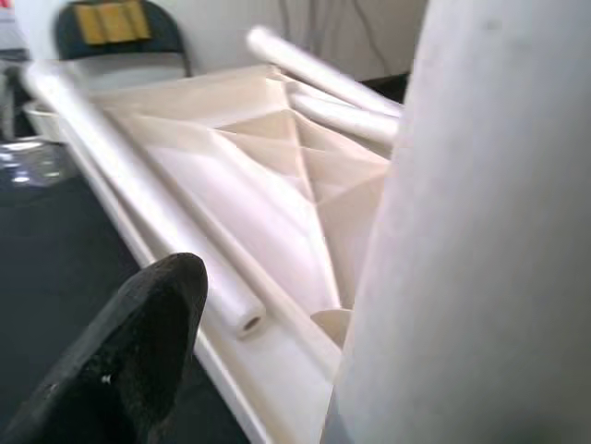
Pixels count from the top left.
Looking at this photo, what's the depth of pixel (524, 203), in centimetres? ~6.1 cm.
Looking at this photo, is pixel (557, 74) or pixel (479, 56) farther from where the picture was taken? Pixel (479, 56).
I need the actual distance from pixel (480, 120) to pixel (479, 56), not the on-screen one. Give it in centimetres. ~3.1 cm.
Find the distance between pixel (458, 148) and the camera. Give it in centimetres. ~6.6 cm.
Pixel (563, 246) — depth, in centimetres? ~6.1 cm.
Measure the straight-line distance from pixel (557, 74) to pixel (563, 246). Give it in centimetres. ~2.8 cm.
